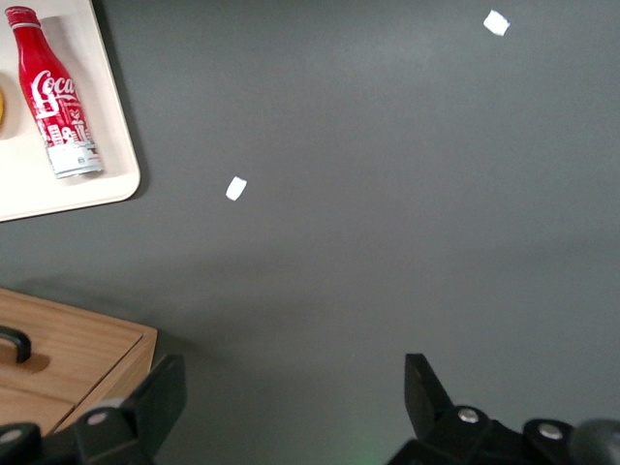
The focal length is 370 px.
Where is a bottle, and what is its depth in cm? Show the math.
Pixel: (56, 92)
Edge pixels: (26, 99), (72, 82)
Size in the image = sqrt((72 - 26)**2 + (99 - 82)**2) = 49 px
Real size ~ 5.3 cm
Depth = focal length * real size / size in the image = 370 * 5.3 / 49 = 40.0 cm
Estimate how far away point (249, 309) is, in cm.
52.4
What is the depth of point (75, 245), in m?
0.503
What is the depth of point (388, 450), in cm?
58.3
